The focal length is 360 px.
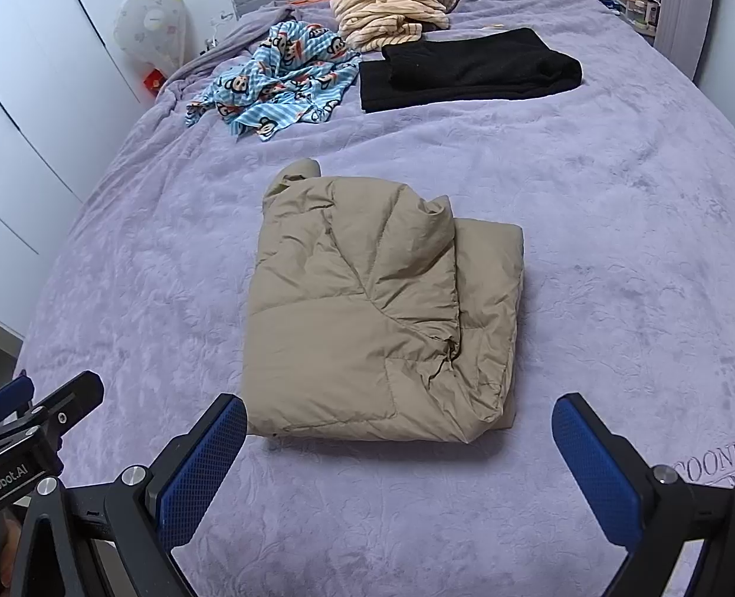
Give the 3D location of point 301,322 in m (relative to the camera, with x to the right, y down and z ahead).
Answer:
(-0.063, 0.023, 0.343)

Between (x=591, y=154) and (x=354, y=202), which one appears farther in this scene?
(x=591, y=154)

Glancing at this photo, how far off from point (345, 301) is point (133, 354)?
1.211ft

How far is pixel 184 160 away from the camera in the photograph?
2.387 feet

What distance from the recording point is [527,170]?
1.554ft

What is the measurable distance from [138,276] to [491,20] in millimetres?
1109

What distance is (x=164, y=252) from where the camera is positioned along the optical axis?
1.864ft

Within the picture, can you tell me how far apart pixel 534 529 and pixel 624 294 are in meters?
0.283

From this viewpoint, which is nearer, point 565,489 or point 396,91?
point 565,489

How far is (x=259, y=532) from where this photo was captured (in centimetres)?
29.9

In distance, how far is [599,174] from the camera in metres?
0.434

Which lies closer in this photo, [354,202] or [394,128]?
[354,202]

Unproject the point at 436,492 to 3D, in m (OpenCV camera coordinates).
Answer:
(0.063, 0.187, 0.309)

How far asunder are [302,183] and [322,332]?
18.6cm

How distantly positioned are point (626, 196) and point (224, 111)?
2.738 feet

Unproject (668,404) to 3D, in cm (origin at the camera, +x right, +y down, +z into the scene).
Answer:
(31.7, 11.6, 27.5)

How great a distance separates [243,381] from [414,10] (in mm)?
990

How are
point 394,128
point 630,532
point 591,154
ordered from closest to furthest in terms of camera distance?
point 630,532, point 591,154, point 394,128

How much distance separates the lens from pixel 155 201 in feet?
2.227

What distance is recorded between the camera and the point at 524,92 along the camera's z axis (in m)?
0.566

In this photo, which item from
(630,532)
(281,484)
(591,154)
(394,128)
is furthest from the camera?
(394,128)

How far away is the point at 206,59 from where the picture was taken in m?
0.996

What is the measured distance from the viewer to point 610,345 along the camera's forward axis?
1.086 ft
